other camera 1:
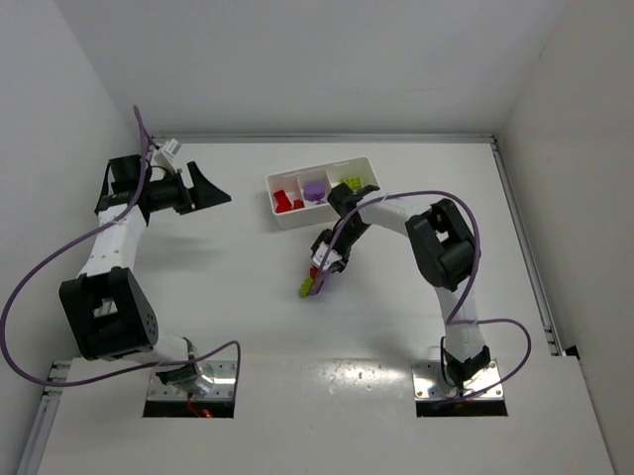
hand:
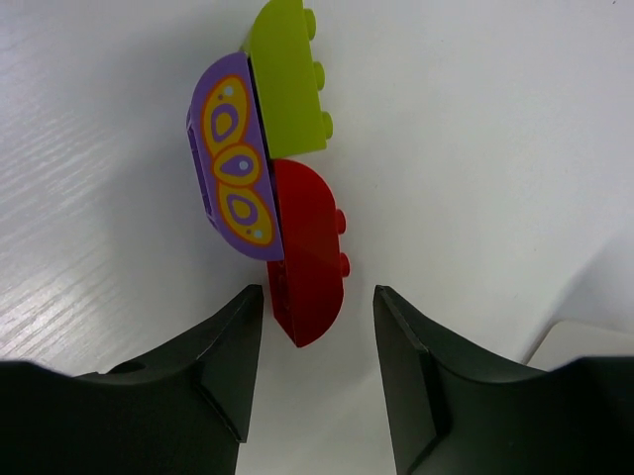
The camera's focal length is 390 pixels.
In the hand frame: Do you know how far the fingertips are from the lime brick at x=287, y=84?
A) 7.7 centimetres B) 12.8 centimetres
A
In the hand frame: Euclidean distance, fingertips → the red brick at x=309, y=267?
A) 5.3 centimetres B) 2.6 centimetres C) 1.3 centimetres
B
